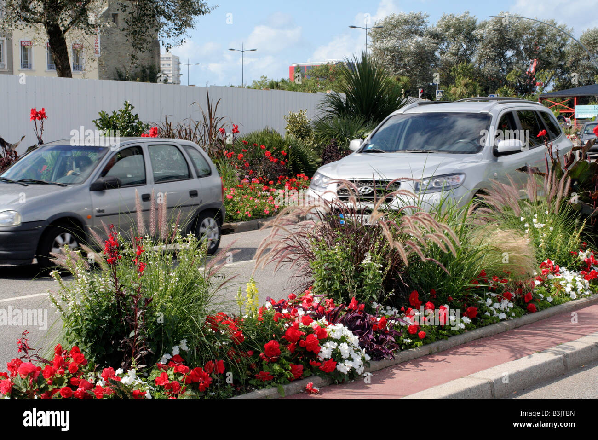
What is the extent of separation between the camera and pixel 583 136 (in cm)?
2966

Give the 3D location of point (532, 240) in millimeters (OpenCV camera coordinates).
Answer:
(2686, 240, 7316)

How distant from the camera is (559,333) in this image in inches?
223

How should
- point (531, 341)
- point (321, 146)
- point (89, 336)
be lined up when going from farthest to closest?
point (321, 146)
point (531, 341)
point (89, 336)

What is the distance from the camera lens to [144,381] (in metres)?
3.91

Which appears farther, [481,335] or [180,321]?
[481,335]

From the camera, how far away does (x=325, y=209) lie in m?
5.66

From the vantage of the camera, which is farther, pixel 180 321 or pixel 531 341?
pixel 531 341

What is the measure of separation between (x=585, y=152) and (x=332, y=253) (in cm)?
476

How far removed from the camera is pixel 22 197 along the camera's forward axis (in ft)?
25.9

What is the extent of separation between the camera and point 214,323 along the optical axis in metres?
4.30

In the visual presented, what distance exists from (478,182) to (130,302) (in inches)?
210

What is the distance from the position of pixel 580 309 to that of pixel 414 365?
9.16ft

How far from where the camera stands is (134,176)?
8.98 meters

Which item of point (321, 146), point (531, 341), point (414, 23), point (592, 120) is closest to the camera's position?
point (531, 341)

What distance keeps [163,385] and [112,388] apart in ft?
0.97

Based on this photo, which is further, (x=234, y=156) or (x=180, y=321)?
(x=234, y=156)

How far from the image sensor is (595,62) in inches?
1451

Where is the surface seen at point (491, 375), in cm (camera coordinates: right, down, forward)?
(136, 109, 449)

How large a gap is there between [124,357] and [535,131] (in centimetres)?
814

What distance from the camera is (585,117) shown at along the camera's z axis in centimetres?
4631

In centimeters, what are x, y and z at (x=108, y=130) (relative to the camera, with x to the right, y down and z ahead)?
(-425, -198, 1419)

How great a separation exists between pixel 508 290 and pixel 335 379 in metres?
2.55
